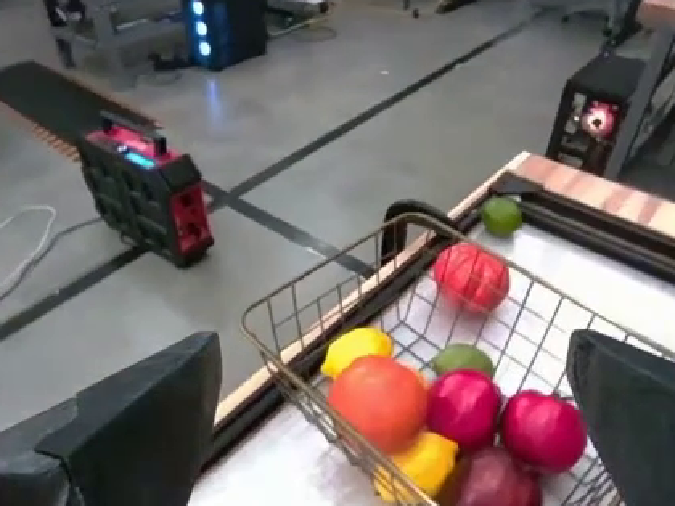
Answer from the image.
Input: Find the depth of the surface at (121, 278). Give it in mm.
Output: 1898 millimeters
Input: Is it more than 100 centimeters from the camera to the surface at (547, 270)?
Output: No
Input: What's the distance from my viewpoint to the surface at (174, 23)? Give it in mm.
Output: 3396 millimeters
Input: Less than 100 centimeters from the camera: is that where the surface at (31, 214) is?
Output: No
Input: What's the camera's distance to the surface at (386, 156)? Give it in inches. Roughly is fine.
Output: 100 inches
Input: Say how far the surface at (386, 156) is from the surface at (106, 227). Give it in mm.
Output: 1303 millimeters
